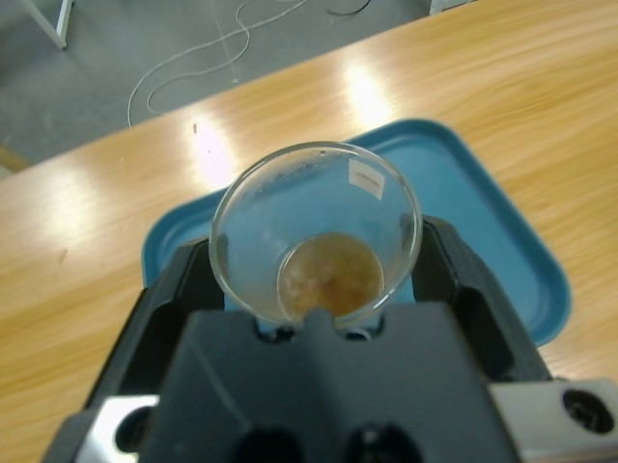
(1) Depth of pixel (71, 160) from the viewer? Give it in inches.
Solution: 10.7 in
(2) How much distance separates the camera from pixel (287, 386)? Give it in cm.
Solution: 4.7 cm
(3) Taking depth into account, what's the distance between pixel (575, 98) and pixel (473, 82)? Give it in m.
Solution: 0.075 m
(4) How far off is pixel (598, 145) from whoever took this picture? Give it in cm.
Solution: 19.4 cm
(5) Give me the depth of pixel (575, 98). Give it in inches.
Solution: 8.3 in
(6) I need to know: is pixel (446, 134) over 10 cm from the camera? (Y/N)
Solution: Y
